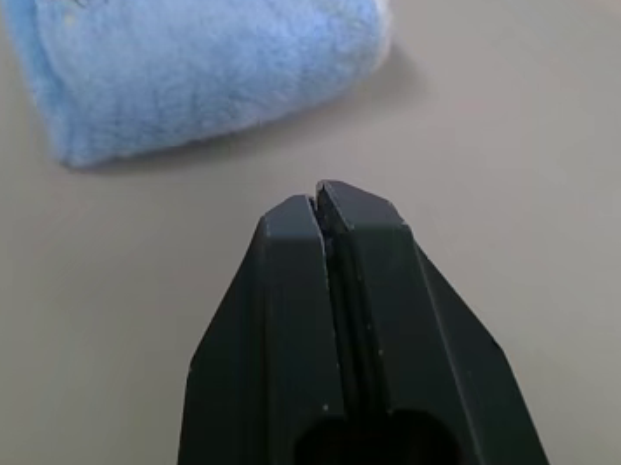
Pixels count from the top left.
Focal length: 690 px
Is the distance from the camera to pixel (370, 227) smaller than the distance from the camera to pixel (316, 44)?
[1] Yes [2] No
1

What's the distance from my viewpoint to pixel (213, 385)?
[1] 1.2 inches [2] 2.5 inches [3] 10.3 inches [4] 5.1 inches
2

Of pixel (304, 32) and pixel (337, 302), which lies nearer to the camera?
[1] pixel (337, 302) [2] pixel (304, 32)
1

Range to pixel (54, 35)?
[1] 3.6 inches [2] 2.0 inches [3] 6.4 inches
3

